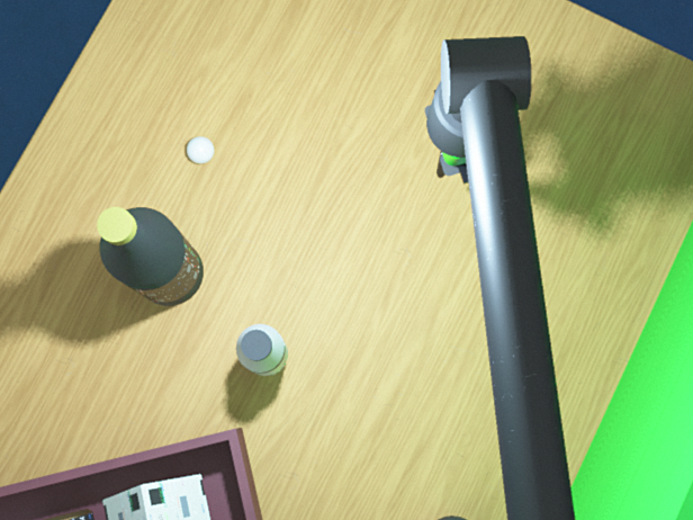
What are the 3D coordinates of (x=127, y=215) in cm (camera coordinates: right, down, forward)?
(-18.5, -3.8, 91.6)

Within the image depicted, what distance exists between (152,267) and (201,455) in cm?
27.2

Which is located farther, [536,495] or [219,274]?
[219,274]

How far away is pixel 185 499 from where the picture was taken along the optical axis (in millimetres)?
1063

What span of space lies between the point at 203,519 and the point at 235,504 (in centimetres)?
10.7

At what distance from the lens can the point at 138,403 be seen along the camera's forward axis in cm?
119.1

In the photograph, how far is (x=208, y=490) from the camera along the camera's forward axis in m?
1.175

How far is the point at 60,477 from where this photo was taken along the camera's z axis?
43.51 inches

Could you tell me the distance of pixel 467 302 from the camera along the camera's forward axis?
3.970 ft

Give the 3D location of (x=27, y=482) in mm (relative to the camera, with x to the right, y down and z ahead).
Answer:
(-323, 225, 1104)

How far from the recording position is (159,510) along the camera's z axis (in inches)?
40.94

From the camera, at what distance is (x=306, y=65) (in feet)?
4.098

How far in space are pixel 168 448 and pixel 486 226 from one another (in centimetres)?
54.4

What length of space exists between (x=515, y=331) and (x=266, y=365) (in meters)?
0.465

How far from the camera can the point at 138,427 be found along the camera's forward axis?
1187 mm

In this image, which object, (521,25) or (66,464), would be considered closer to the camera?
(66,464)
